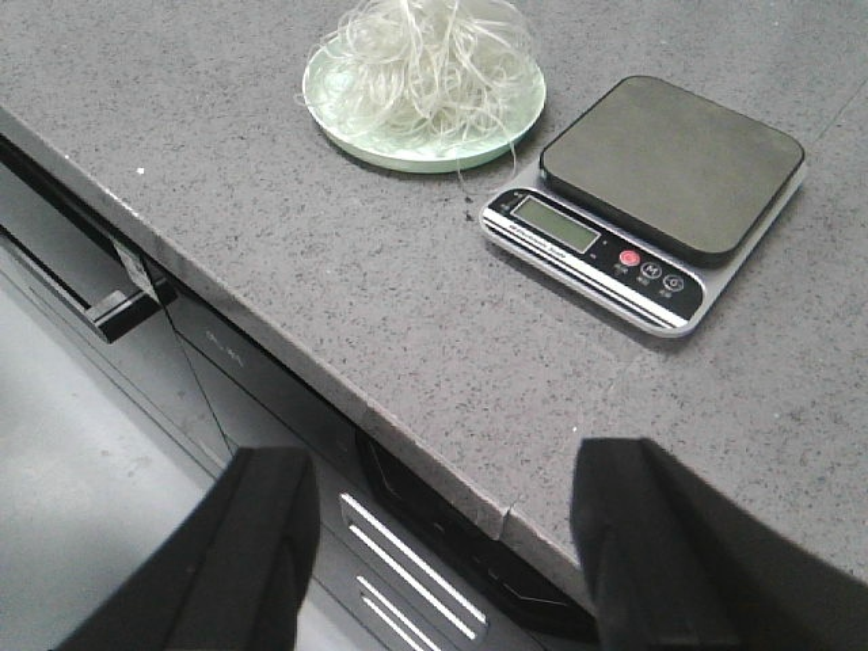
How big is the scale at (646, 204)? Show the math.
Actual size ≈ 14.2 cm
Edge pixels: (556, 138), (748, 253)
Apparent size = √((748 - 556)² + (253 - 138)²) = 224 px
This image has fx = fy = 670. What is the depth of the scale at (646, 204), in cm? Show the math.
Distance = focal length × actual size / apparent size = 670 × 14.2 / 224 = 42.5 cm
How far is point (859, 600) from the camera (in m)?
0.074
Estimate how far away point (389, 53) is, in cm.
46.4
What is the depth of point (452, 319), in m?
0.400
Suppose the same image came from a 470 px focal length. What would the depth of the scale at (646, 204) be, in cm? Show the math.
Distance = focal length × actual size / apparent size = 470 × 14.2 / 224 = 29.8 cm
